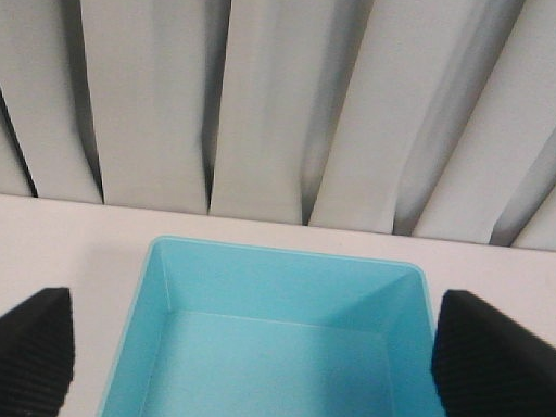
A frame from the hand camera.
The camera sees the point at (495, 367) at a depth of 0.09 meters.
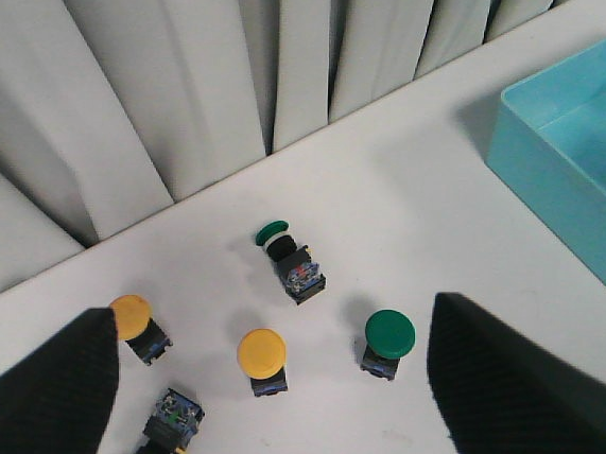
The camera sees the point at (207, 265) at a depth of 0.54 meters.
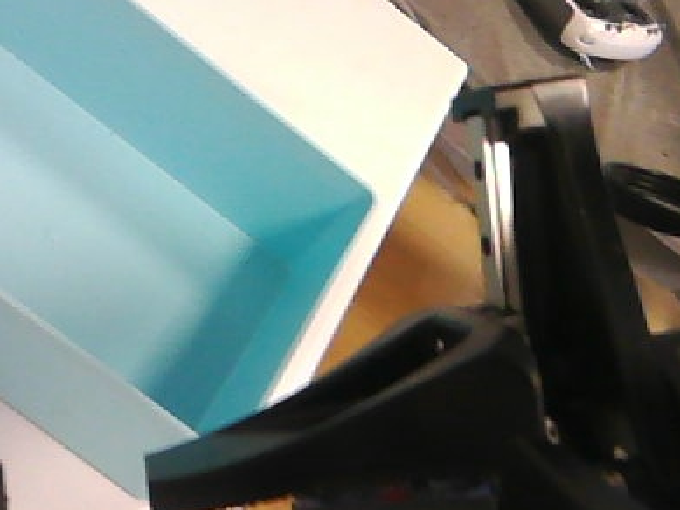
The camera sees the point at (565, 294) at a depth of 0.17 meters.
